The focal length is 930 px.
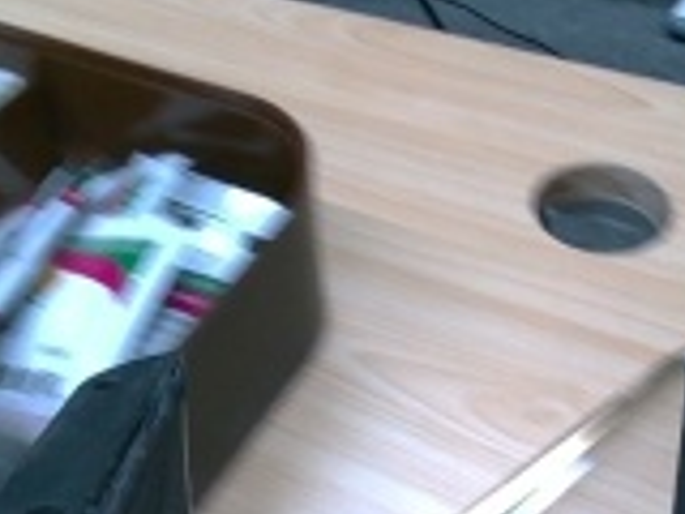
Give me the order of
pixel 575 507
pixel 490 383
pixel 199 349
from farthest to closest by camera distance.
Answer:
pixel 490 383, pixel 575 507, pixel 199 349

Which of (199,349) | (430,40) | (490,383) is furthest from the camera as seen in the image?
(430,40)

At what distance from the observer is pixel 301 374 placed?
0.959ft

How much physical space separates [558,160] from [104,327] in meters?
0.194

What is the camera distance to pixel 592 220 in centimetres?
34.9

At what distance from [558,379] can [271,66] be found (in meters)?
0.206

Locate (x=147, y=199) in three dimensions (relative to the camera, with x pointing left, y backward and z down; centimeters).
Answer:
(5.9, -28.5, -1.7)

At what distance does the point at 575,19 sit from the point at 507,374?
149.8 centimetres

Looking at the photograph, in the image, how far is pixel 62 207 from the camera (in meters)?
0.277

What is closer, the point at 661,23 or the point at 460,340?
the point at 460,340

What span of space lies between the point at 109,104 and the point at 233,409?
0.417ft

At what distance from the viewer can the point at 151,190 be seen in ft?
0.951

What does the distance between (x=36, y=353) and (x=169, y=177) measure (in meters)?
0.071

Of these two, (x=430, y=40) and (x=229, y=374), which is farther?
(x=430, y=40)

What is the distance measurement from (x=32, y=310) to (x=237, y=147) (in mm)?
85

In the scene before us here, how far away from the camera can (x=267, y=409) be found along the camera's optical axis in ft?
0.915

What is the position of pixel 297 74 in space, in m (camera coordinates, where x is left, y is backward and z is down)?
(0.019, -0.414, -0.078)

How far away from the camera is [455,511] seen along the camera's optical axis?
254mm

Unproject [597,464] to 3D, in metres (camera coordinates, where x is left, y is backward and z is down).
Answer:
(-0.074, -0.263, 0.060)

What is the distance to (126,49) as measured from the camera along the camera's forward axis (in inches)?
17.19

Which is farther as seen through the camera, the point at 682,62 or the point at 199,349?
the point at 682,62

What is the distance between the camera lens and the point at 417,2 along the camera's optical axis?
5.727 feet

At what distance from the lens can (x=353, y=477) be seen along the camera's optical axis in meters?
0.264
